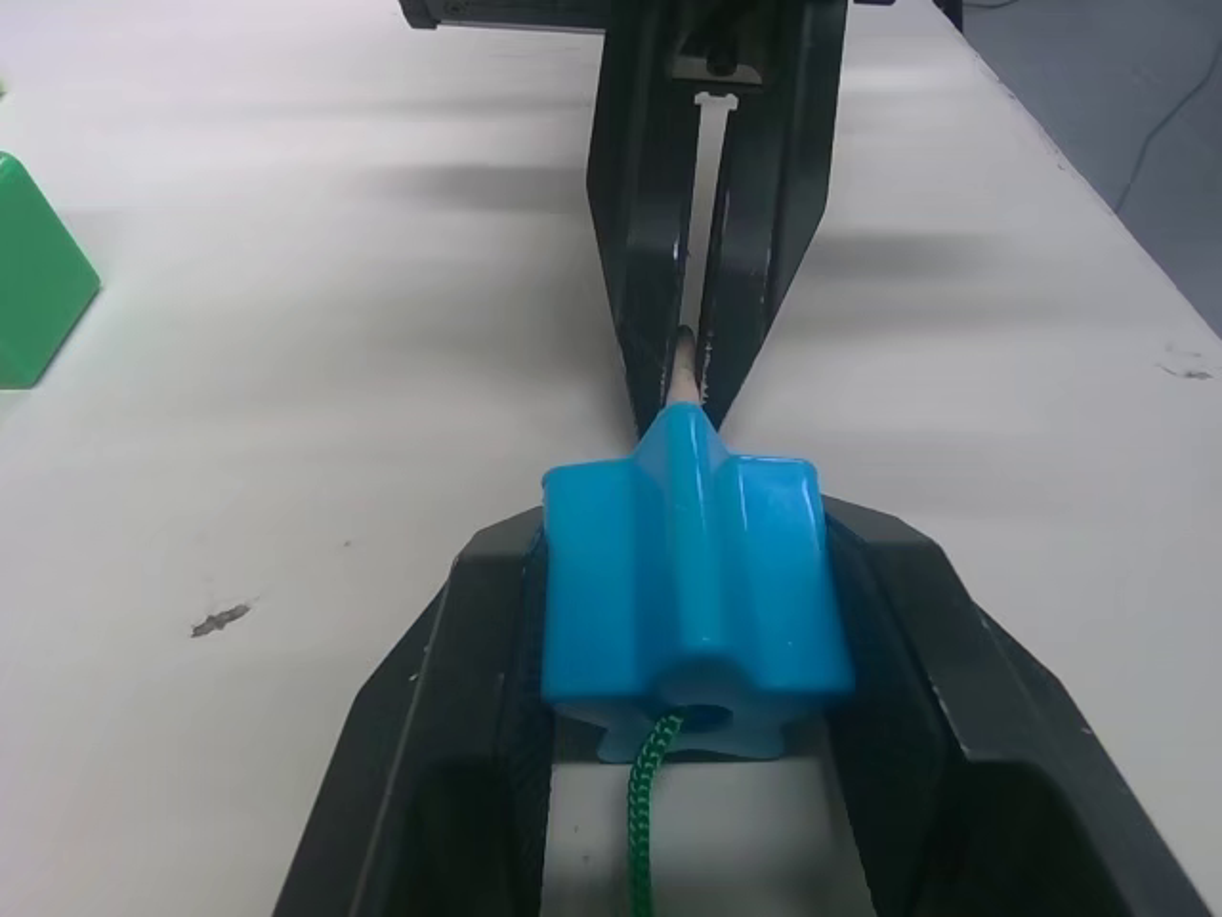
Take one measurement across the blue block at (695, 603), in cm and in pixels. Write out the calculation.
True span ≈ 3.8 cm
Edges: (690, 399), (699, 747)
Span in the image = sqrt((699 - 690)^2 + (747 - 399)^2) = 348 px
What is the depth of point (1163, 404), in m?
0.125
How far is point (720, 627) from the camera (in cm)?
6.9
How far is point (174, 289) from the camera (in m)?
0.152
